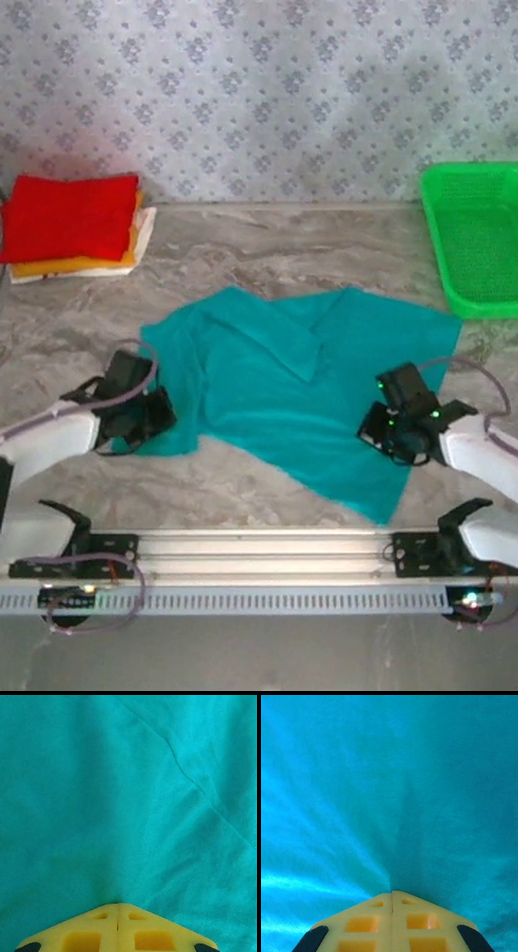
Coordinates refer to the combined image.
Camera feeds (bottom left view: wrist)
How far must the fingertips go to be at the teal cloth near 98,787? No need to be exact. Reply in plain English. The straight-line distance between the gripper tips and the teal cloth near 98,787 is 5 cm.
